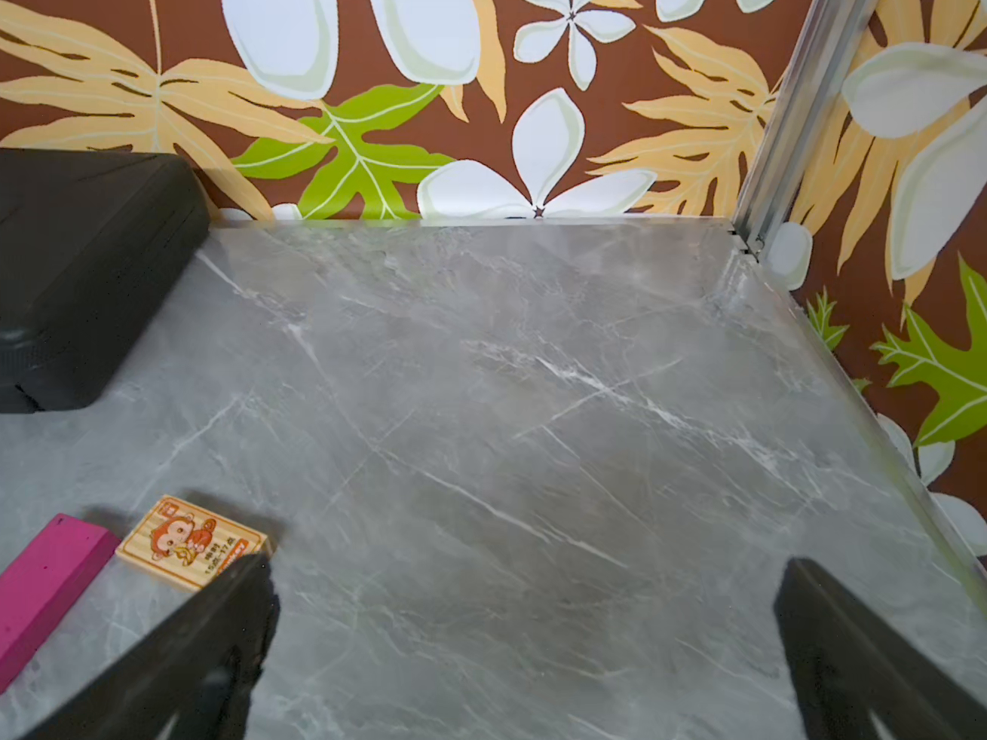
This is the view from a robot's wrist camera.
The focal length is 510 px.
<question>How far do I shift left or right to line up with the pink block seen at (x=1, y=631)?
a. right by 8.4 in b. left by 8.4 in</question>
<answer>b. left by 8.4 in</answer>
<question>How far do I shift left or right to line up with the wood block seen at (x=182, y=544)?
a. left by 6.3 in b. right by 6.3 in</question>
<answer>a. left by 6.3 in</answer>
<question>Along the approach axis only, how far from the fingertips to the pink block seen at (x=1, y=631)?
a. 1.2 in b. 0.6 in c. 2.5 in d. 0.3 in</question>
<answer>c. 2.5 in</answer>
<question>How far forward is the wood block seen at (x=182, y=544), measured from the fingertips along where the gripper points?
a. 3.9 in b. 2.5 in</question>
<answer>a. 3.9 in</answer>
